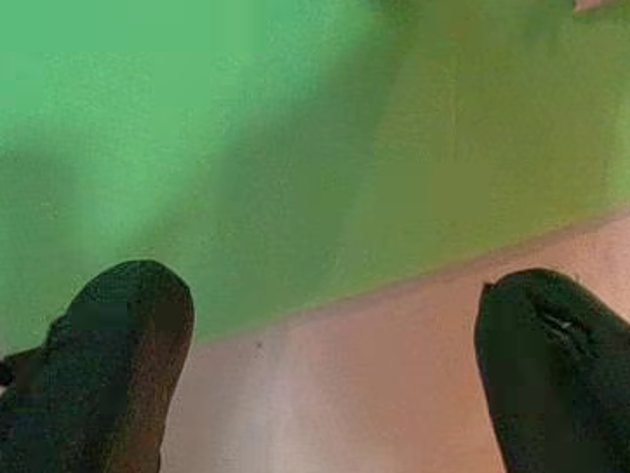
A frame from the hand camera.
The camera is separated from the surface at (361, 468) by 57 cm.
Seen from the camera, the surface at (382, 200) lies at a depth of 43 cm.
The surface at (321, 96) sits 37 cm from the camera.
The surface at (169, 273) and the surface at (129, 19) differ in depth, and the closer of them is the surface at (169, 273).
